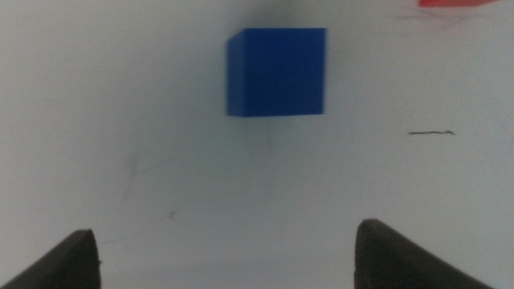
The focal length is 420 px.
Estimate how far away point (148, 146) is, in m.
0.289
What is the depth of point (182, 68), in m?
0.287
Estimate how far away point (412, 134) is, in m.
0.315
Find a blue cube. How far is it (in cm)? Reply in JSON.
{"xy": [278, 72], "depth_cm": 23.8}
